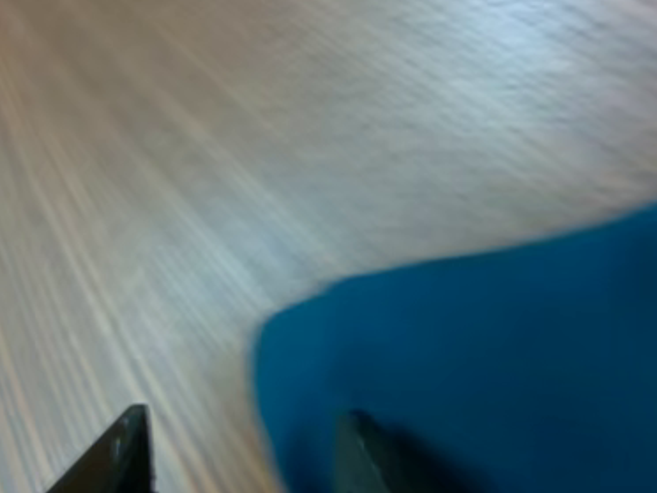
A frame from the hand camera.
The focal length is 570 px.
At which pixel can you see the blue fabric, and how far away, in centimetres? (580,368), 8.8 cm
